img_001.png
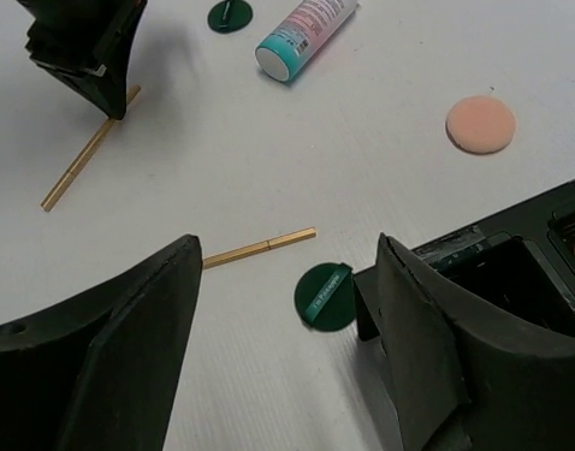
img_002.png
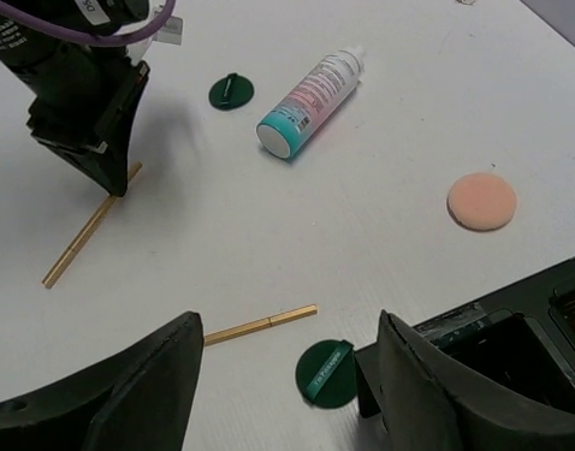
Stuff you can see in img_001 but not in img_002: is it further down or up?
down
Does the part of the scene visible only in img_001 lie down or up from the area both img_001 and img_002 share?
down
